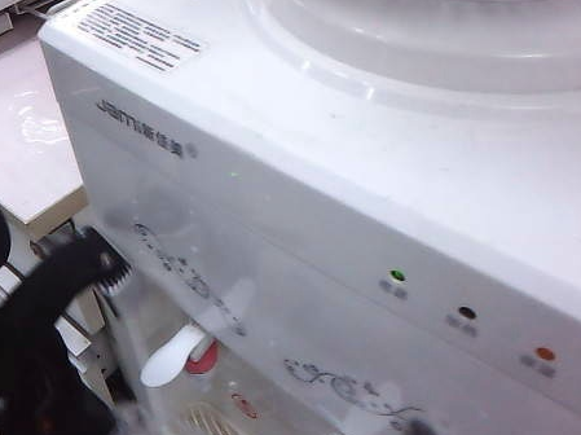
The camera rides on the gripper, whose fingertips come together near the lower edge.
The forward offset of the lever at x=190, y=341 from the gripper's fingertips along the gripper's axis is 7.1 inches.
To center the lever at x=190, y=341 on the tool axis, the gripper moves 0.7 inches left and 6.7 inches down.
